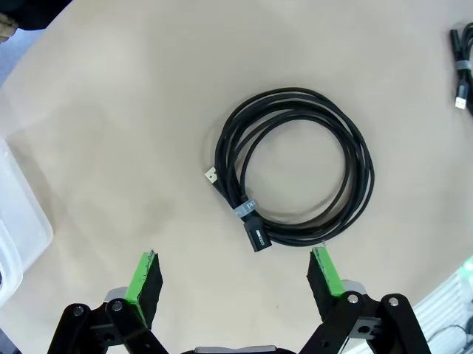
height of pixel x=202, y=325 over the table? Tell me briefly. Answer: It's 0 mm up.
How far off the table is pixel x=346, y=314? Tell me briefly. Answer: Its height is 188 mm.
